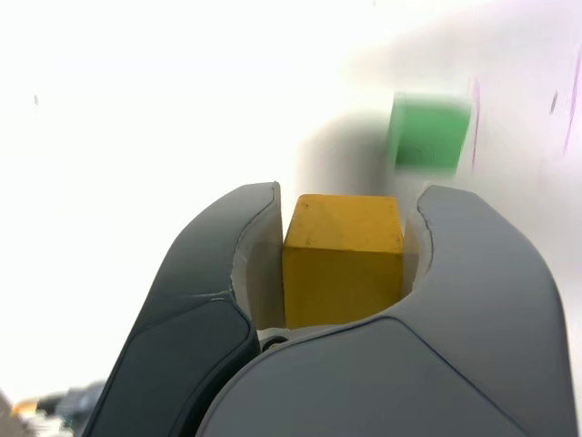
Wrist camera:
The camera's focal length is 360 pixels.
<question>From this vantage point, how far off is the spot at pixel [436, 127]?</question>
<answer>8.6 in</answer>
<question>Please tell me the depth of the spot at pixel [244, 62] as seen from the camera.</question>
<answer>9.8 in</answer>
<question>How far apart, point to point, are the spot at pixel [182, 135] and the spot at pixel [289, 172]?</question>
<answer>3.5 in</answer>
